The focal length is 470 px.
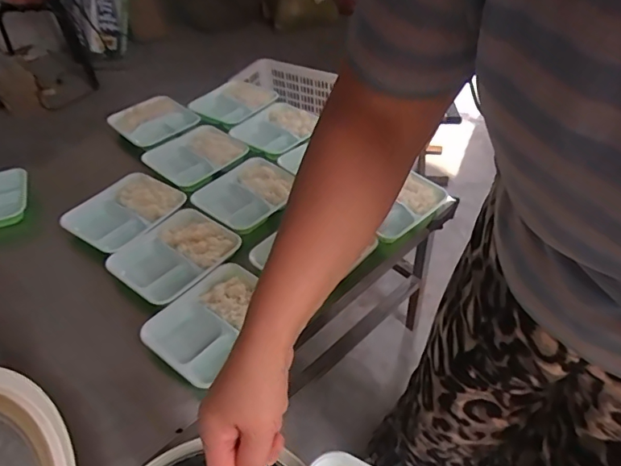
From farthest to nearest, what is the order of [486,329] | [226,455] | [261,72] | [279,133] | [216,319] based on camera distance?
[261,72] > [279,133] > [216,319] > [486,329] > [226,455]

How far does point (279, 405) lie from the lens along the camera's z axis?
36.4cm

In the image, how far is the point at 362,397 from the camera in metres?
1.359

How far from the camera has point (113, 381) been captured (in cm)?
78.2

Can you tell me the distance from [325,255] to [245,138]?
97.3 cm

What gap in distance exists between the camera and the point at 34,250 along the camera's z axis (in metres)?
0.936

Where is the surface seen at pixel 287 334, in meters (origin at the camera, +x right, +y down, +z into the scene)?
(-0.017, 0.080, 0.373)

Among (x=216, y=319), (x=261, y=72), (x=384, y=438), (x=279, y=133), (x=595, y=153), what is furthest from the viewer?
(x=261, y=72)

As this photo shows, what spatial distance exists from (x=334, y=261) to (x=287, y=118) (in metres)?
1.014

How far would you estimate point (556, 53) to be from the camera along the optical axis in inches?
9.09

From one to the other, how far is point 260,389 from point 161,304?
57.1cm

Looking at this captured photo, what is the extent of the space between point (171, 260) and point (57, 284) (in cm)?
20.3

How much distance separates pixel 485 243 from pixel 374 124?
0.702 ft

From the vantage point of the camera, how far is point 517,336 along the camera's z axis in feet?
1.450

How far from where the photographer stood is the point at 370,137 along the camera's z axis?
38.4 cm

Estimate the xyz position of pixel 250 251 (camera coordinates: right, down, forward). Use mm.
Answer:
(-117, 37, 943)

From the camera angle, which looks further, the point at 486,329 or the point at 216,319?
the point at 216,319

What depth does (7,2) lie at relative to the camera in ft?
7.276

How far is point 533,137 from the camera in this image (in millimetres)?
265

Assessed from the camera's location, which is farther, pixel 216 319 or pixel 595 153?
pixel 216 319

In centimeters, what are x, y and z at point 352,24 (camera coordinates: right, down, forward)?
(3.2, -15.7, 35.5)

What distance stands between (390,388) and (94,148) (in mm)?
1068

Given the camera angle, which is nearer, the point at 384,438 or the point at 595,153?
the point at 595,153
